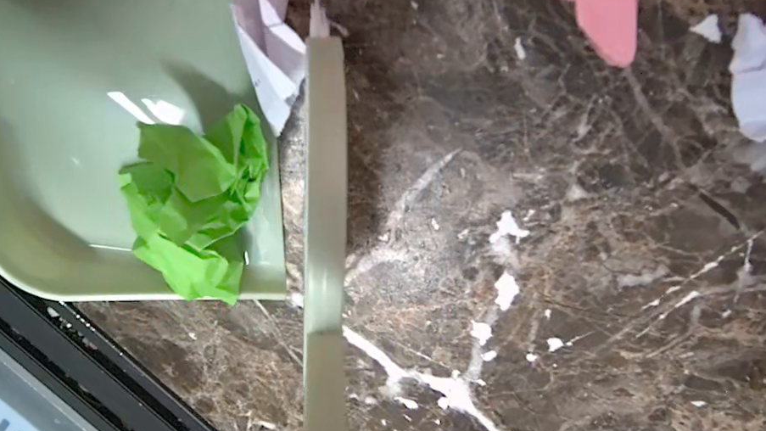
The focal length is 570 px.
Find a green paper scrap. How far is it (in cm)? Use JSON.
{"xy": [190, 189], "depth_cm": 20.7}
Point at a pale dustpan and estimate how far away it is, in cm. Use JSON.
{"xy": [71, 37], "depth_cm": 20.2}
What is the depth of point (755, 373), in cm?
20.5
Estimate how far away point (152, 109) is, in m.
0.212
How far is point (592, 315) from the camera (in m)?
0.211
